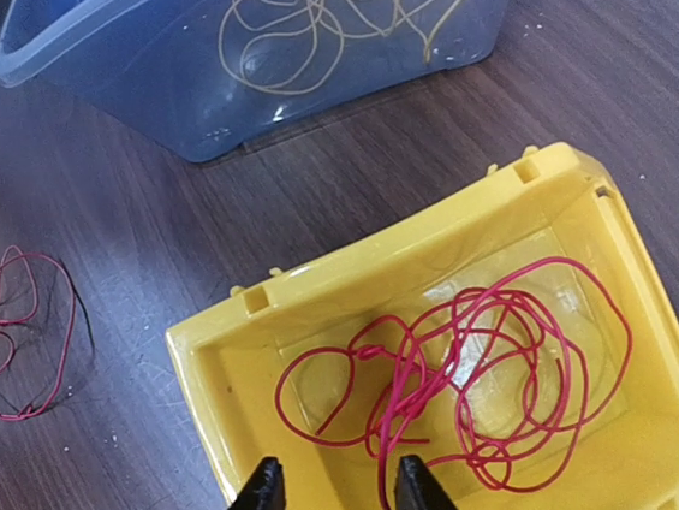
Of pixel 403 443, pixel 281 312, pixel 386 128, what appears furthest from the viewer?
pixel 386 128

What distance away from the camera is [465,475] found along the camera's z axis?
0.158 metres

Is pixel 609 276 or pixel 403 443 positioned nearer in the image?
pixel 609 276

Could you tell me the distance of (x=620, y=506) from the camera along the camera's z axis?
8.6 centimetres

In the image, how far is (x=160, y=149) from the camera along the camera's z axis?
236 millimetres

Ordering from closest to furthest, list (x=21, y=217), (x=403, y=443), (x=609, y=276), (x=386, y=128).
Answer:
(x=609, y=276) < (x=403, y=443) < (x=386, y=128) < (x=21, y=217)

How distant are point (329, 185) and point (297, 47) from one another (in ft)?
0.240

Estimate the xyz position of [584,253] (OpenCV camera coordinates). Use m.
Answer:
(0.105, -0.001, 0.154)

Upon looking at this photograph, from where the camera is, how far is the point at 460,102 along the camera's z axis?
0.662 feet

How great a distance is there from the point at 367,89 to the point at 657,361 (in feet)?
0.616

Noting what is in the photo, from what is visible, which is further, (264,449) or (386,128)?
(386,128)

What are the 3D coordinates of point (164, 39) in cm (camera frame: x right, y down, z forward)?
(-6.2, -7.7, 12.3)

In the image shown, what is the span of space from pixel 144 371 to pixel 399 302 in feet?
0.475

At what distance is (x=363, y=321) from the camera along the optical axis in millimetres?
183

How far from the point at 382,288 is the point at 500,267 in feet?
0.225

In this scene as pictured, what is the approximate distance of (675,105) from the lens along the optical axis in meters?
0.175

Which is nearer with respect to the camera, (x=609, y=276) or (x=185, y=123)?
(x=609, y=276)

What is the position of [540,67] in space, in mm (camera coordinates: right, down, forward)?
(115, -107, 197)

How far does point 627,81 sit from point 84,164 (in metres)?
0.363

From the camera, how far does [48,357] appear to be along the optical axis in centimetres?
22.2

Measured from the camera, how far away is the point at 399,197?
19.7cm

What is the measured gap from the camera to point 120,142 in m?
0.246

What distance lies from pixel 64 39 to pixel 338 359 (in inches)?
6.62
